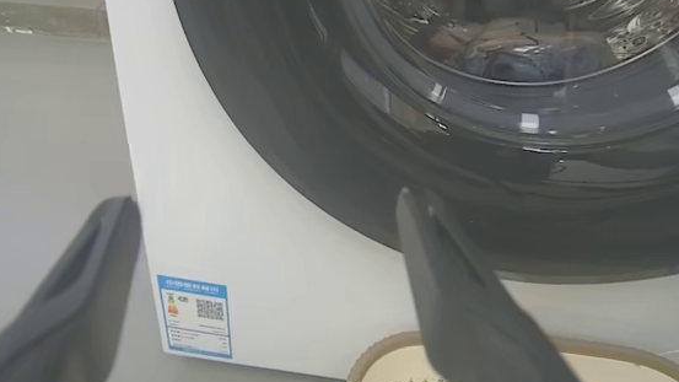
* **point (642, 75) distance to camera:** 39.7 cm.
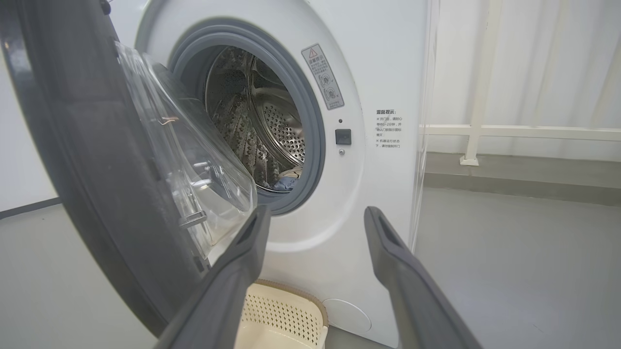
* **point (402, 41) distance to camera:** 23.1 cm.
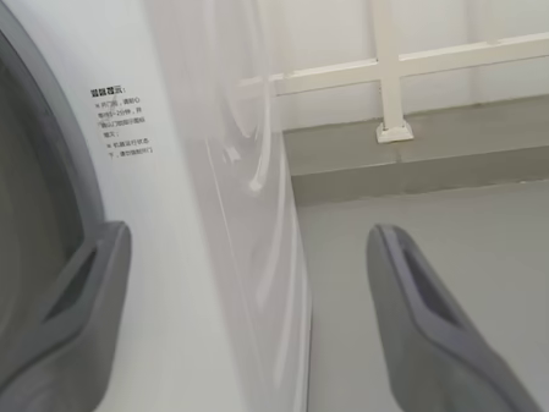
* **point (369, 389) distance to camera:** 74.5 cm.
